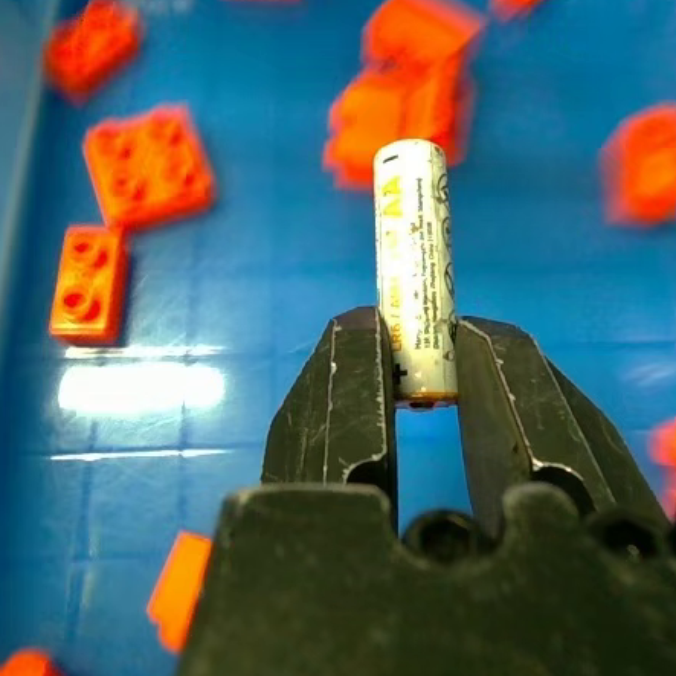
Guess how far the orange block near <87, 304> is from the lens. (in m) Approx. 0.155 m
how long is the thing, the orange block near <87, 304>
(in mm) Approx. 33 mm
